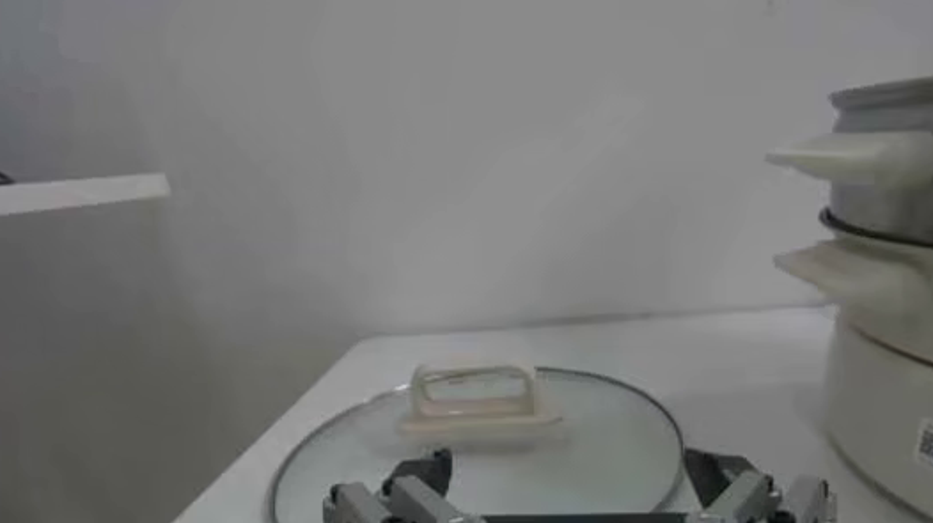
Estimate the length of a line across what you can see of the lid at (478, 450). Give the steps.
True size ≈ 29.3 cm
Edges: (271, 488), (671, 416)
Size in the image = √((671 − 271)² + (488 − 416)²) = 406 px
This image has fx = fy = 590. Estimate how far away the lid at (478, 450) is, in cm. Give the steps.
Depth = focal length × true size / size in the image = 590 × 29.3 / 406 = 42.6 cm
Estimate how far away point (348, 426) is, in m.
0.49
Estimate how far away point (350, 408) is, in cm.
52.7
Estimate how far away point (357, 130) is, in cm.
65.0
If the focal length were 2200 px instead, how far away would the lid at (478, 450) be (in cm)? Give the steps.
Depth = focal length × true size / size in the image = 2200 × 29.3 / 406 = 158.8 cm
